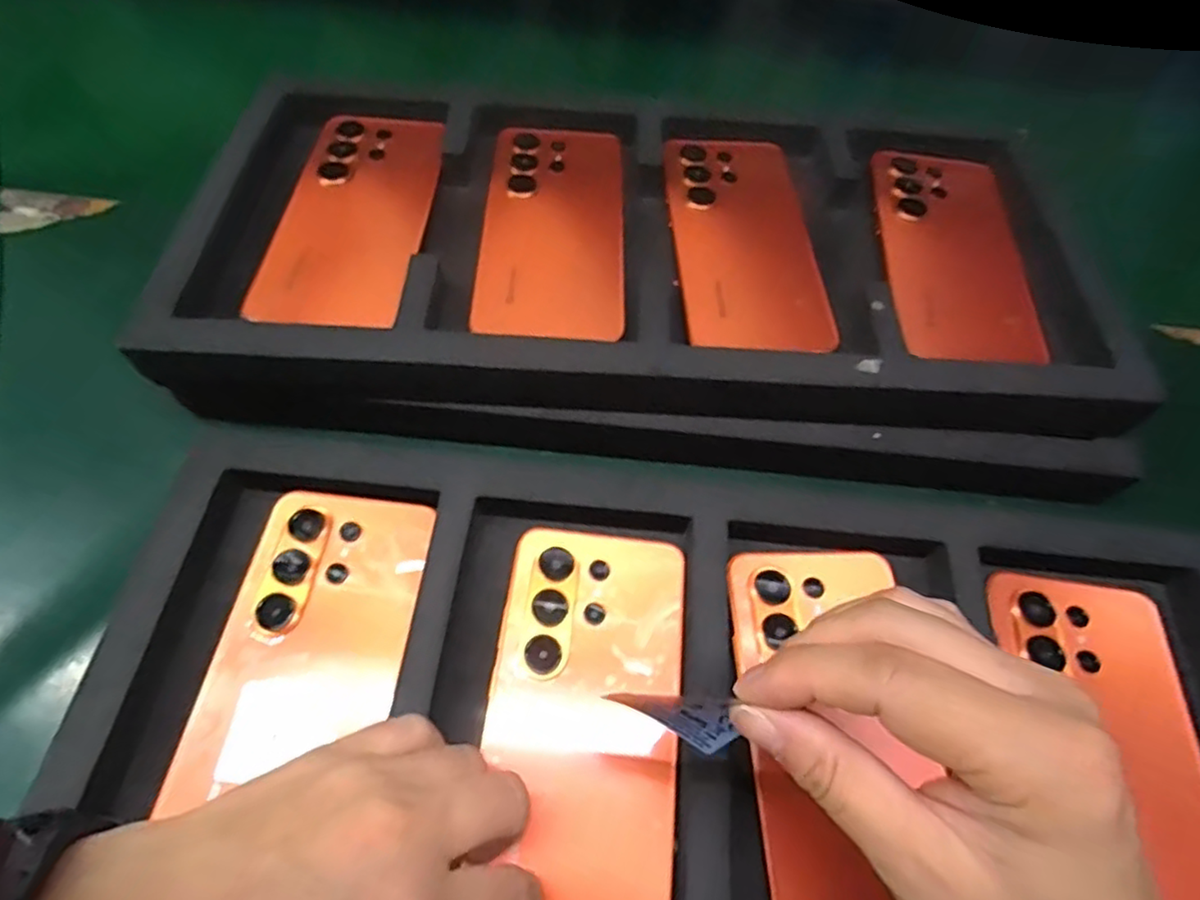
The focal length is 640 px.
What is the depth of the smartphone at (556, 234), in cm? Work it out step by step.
Edges: (546, 129), (546, 338)
Physical size parallel to the image plane ≈ 11.6 cm
Size in the image = 338 - 129 = 209 px
Depth = focal length × physical size / size in the image = 640 × 11.6 / 209 = 35.5 cm
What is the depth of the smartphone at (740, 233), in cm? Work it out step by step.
Edges: (730, 140), (765, 350)
Physical size parallel to the image plane ≈ 11.9 cm
Size in the image = √((765 - 730)² + (350 - 140)²) = 213 px
Depth = focal length × physical size / size in the image = 640 × 11.9 / 213 = 35.8 cm
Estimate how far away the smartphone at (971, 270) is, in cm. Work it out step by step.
Edges: (920, 154), (981, 361)
Physical size parallel to the image plane ≈ 12.3 cm
Size in the image = √((981 - 920)² + (361 - 154)²) = 216 px
Depth = focal length × physical size / size in the image = 640 × 12.3 / 216 = 36.4 cm
